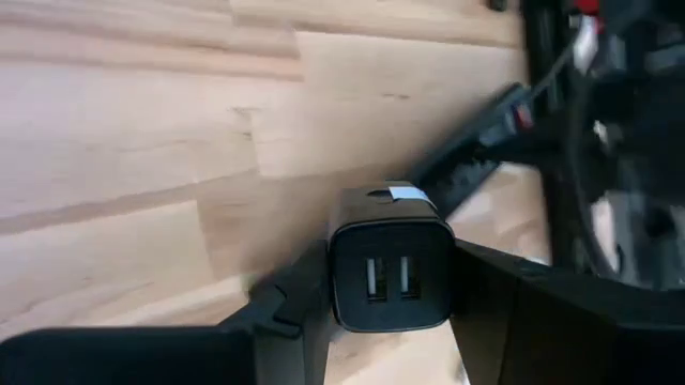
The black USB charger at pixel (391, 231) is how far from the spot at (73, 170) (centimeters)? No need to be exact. Just about 14 cm.
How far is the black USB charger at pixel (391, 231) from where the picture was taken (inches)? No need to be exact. Roughly 3 in.
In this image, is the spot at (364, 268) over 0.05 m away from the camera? Yes.
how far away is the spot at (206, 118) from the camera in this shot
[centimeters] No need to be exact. Roughly 18 cm.
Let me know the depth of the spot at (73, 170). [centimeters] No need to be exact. Roughly 15 cm from the viewpoint.
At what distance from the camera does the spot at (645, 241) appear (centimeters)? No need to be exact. Around 20 cm.
